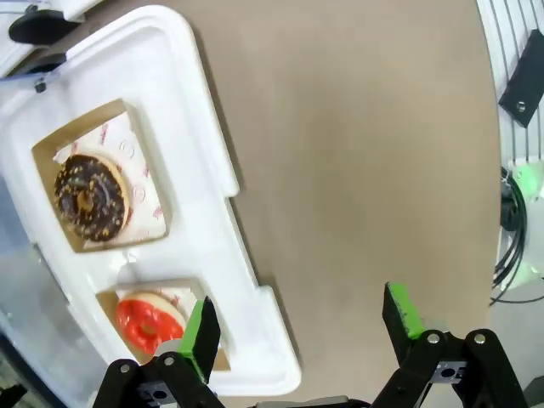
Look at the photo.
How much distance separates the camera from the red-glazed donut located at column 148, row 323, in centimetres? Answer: Around 30.7 cm
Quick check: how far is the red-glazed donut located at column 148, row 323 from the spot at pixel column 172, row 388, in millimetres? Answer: Around 253 mm
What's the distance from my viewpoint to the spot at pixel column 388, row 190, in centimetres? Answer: Around 28.4 cm
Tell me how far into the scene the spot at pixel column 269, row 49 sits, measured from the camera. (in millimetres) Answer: Around 238 mm
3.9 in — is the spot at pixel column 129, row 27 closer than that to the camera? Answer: No
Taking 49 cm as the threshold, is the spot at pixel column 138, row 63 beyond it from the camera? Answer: No
